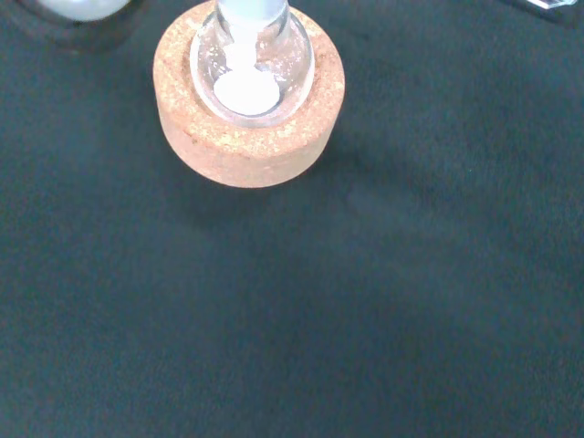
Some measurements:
the surface at [430, 36]/the surface at [26, 192] closer to camera: The surface at [26, 192]
depth at the surface at [449, 374]: 22.6 centimeters
the flask located at [251, 68] depth estimate: 21.6 centimeters
the surface at [115, 274] z-depth: 22.0 centimeters
more distant: the surface at [23, 298] or the surface at [386, 236]: The surface at [386, 236]
